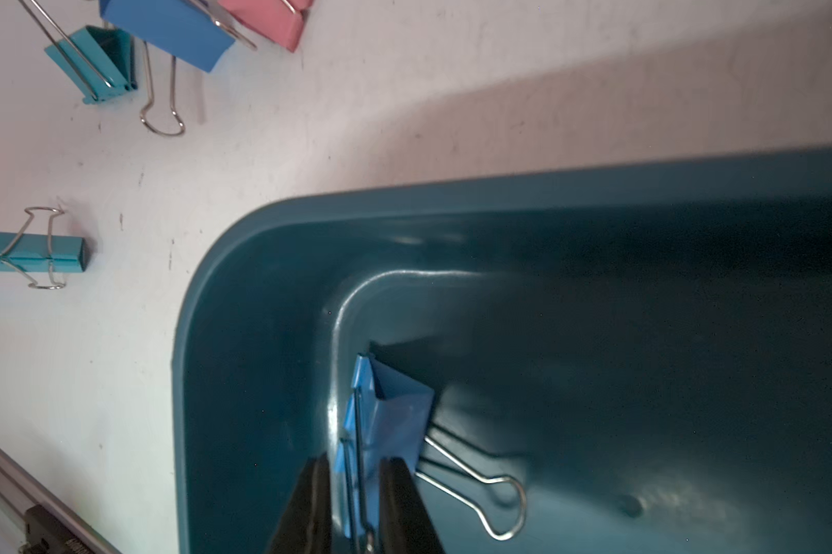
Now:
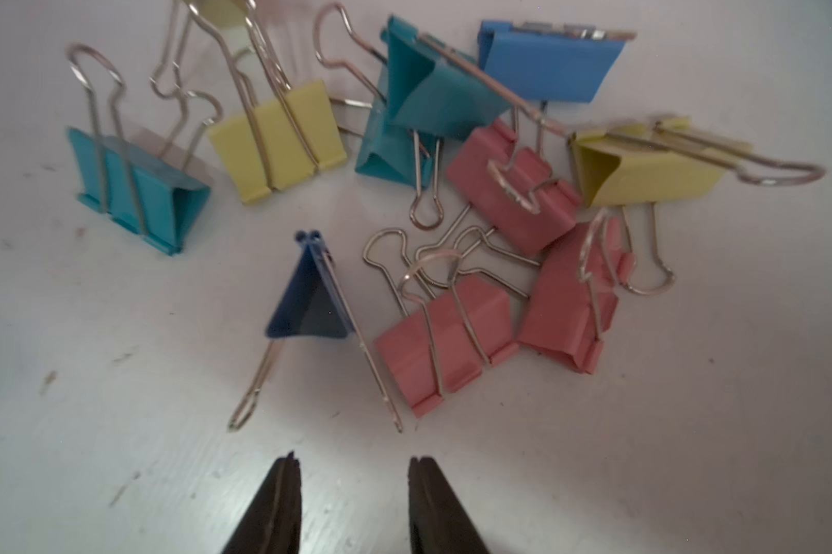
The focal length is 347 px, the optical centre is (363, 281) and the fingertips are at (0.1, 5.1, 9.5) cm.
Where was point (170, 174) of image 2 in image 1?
[100, 36]
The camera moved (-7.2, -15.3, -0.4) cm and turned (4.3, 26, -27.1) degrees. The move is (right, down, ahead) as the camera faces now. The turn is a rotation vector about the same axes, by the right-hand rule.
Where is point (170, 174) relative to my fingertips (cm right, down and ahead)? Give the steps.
Same point in image 1: (100, 36)
Lens distortion: small
Without the rotation = (100, 36) rotated by (-4.3, -26, 27.1) degrees = (3, -209)
Disparity in y = -209 - 174 = -383 px
Pixels from centre = -209 - 281 = -490 px
Depth = (focal length * move down - pixels from centre * move ahead) / disparity = (347 * (-15.3) - (-490) * (-0.4)) / (-383) = (-5309.1 - 196) / (-383) = -5505.1 / (-383) = 14.4 cm
Right of the camera ≈ -8.0 cm
Down from the camera ≈ -4.1 cm
Offset = (right, down, depth) - fingertips = (-8.0, -4.1, 14.4) - (0.1, 5.1, 9.5) = (-8.1, -9.2, 4.9) cm
Would the fingertips close on that exact spot? no
